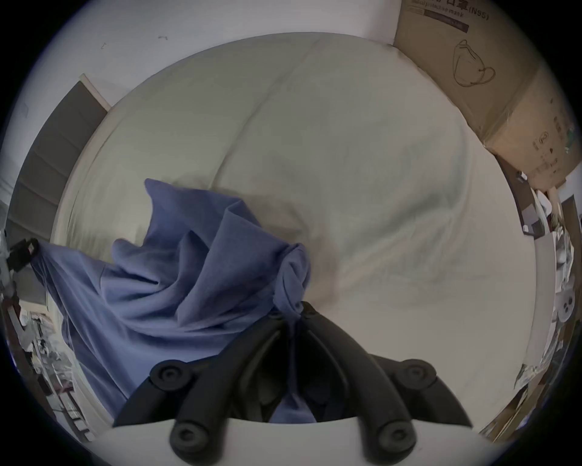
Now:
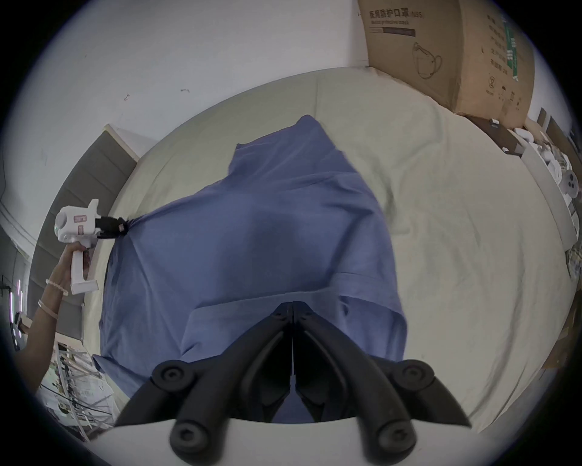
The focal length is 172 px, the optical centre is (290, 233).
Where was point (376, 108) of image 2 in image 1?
[402, 131]
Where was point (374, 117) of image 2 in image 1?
[396, 148]
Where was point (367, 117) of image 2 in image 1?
[387, 144]
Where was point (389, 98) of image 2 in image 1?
[420, 118]
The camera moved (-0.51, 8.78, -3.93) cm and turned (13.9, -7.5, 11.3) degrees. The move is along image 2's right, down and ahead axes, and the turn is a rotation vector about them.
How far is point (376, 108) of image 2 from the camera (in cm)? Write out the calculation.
Match in image 1: (402, 131)
Lens distortion: too large to triangulate
Estimated depth ≈ 20.0 cm
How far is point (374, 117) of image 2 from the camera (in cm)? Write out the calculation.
Match in image 1: (396, 148)
Lens distortion: too large to triangulate
Estimated depth ≈ 18.7 cm
